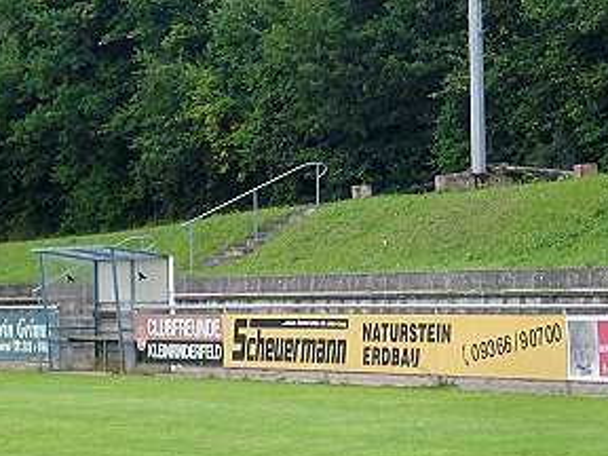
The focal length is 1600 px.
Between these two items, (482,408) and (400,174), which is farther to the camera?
(400,174)

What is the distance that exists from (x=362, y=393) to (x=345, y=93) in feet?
103

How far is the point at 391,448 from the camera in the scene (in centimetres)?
1918

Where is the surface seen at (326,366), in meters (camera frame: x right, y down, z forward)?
(0.44, 2.72, 31.65)

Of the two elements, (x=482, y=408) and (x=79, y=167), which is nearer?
(x=482, y=408)

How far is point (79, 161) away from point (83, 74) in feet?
13.8

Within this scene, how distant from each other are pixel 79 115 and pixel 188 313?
4022 cm

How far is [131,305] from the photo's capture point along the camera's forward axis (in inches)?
1546

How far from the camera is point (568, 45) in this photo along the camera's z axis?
170 ft

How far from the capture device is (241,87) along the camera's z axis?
65.8m

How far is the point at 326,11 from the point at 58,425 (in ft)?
117

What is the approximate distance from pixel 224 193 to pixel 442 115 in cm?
1524

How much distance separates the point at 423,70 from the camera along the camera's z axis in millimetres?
56382

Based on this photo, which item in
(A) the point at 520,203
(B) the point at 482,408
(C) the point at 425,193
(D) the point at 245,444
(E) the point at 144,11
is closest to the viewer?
(D) the point at 245,444

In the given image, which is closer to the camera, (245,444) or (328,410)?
(245,444)

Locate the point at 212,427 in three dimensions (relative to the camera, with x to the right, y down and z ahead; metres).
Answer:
(-1.29, 2.81, 22.79)

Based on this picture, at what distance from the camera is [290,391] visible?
2969cm

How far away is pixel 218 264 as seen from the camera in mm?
49257

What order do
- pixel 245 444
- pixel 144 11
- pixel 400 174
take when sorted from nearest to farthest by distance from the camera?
pixel 245 444 → pixel 400 174 → pixel 144 11

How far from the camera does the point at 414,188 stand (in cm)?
5305

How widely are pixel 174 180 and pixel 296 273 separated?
1058 inches

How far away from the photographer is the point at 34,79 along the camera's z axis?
2990 inches

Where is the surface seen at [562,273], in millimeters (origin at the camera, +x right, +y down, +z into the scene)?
(5374, 948, 33122)
